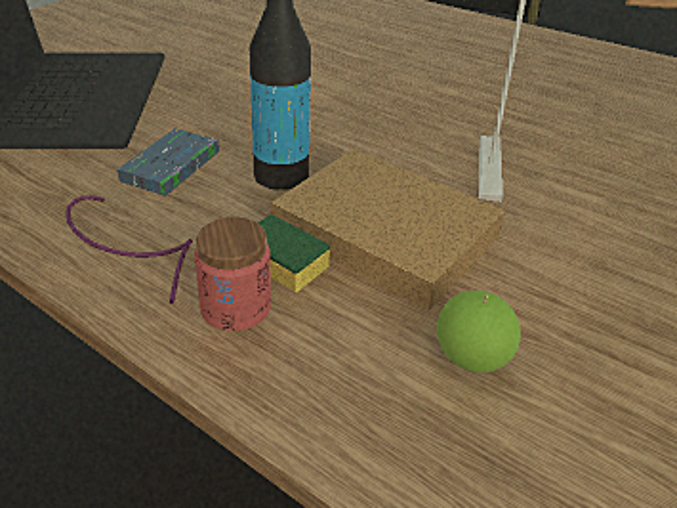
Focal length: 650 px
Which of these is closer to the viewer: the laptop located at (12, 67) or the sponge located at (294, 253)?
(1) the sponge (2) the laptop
1
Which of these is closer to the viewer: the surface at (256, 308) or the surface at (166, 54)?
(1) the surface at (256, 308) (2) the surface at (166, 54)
1
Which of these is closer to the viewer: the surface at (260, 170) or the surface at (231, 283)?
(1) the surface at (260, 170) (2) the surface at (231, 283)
2
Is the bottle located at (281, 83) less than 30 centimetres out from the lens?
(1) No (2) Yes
1
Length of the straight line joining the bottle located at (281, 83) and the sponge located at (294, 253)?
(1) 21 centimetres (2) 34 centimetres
1
